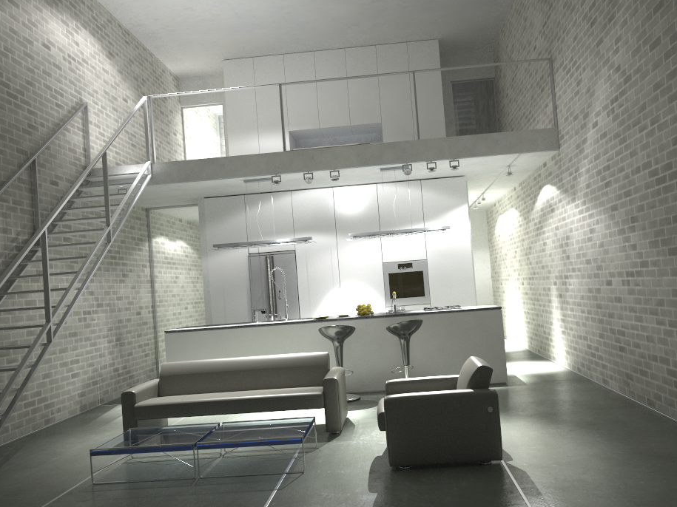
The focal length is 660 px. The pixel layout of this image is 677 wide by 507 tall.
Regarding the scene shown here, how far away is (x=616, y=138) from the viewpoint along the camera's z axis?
6559mm

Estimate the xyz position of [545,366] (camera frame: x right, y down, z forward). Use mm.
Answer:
(3047, 1660, 9562)

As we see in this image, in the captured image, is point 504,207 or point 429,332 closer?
point 429,332

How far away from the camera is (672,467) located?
14.2 ft

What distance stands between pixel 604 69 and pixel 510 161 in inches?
106

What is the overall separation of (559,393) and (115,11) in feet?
28.5

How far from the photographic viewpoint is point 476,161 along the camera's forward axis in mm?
9188

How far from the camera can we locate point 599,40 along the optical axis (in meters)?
6.86

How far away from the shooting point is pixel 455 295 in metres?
10.2

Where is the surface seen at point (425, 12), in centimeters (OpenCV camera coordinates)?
(151, -415, 1137)

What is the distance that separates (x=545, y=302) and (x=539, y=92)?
321cm

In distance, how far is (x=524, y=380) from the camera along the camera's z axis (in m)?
8.43

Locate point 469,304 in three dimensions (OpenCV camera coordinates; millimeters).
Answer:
(2049, 805, 10210)

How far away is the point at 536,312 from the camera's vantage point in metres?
10.9

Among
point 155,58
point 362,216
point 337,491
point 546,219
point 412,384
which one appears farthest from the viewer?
point 155,58

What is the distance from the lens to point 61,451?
6.31 m

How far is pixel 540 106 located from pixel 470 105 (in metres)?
3.82

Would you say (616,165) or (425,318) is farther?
(425,318)

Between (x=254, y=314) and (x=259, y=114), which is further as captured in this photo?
(x=259, y=114)

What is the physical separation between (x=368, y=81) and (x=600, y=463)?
951cm

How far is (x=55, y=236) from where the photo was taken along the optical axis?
26.1ft

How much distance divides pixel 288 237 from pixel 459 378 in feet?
18.3

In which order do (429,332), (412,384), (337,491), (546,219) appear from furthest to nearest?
1. (546,219)
2. (429,332)
3. (412,384)
4. (337,491)
